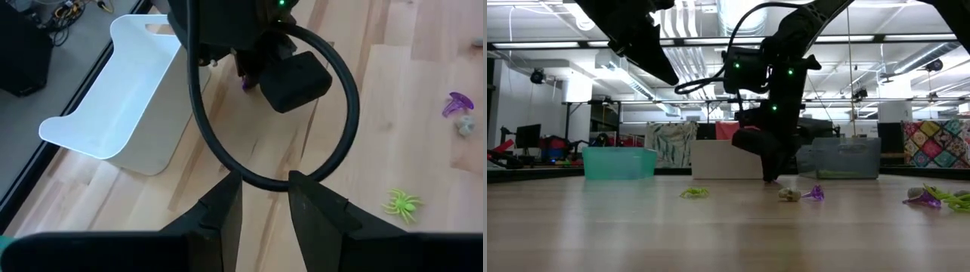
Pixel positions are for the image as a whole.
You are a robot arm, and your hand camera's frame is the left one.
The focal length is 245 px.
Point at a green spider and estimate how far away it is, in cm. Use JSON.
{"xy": [401, 204], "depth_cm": 21.9}
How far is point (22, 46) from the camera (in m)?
1.90
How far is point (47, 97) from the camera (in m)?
1.92
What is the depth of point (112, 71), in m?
0.34
